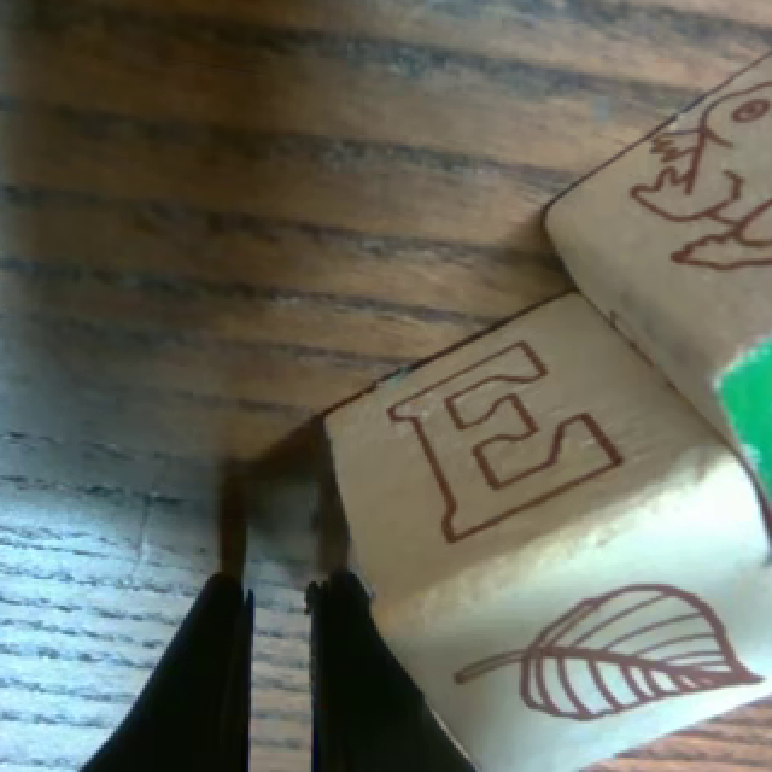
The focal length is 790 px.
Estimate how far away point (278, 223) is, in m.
0.08
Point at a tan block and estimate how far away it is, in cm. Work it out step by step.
Location: (551, 498)
Endpoints: (374, 609), (741, 466)
Size in the image = √((741 - 374)² + (609 - 466)²) = 394 px
Actual size ≈ 3.0 cm
Distance from the camera = focal length · actual size / size in the image = 790 · 3.0 / 394 = 6.0 cm
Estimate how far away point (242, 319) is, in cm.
8.2
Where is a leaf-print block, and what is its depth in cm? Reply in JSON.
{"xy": [638, 650], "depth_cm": 6.6}
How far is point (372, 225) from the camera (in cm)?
7.8
